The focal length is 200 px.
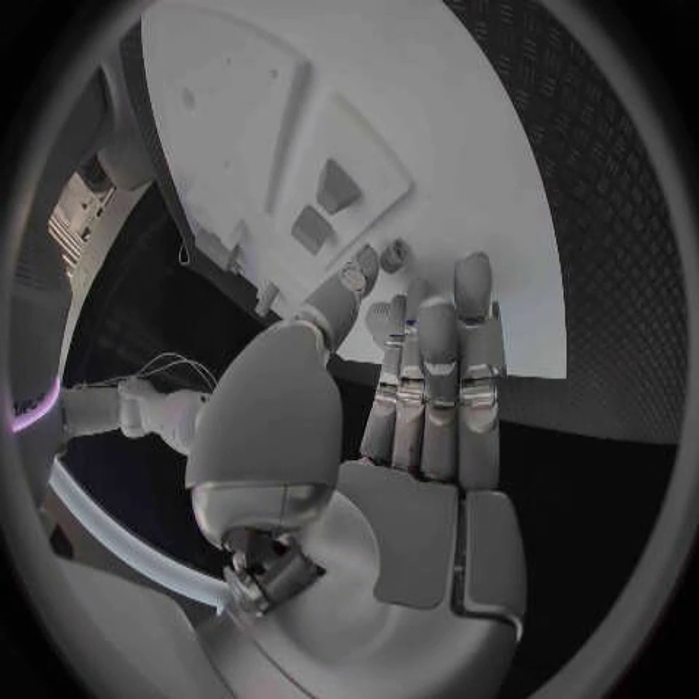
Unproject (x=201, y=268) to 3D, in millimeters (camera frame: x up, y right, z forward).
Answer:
(194, -447, 465)

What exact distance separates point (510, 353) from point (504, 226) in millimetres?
94

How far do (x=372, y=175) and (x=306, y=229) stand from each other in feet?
0.17

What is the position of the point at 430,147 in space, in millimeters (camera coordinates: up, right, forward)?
(70, 34, 64)

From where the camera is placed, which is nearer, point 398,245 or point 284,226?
point 398,245

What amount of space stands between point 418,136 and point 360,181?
3.4cm

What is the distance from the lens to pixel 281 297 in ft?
0.89

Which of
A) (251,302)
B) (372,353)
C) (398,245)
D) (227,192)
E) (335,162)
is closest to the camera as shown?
(335,162)

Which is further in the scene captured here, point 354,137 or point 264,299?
point 264,299

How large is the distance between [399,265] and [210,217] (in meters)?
0.22

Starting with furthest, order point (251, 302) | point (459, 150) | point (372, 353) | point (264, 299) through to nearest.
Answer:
point (251, 302) → point (372, 353) → point (264, 299) → point (459, 150)

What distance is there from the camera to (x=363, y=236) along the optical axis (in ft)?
0.41

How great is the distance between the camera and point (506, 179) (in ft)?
0.18

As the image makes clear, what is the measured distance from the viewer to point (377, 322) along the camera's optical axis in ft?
0.61

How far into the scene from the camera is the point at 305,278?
0.21 meters

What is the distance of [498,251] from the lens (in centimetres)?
8.1

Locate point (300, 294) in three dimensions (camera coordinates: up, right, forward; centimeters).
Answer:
(5.6, -6.5, 24.0)

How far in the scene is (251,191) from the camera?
0.13m

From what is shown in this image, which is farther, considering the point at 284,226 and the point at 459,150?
the point at 284,226

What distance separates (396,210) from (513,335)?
0.11 meters

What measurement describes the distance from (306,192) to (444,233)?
0.09 metres

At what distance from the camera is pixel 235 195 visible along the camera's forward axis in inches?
5.59

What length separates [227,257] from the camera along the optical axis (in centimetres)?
22.7
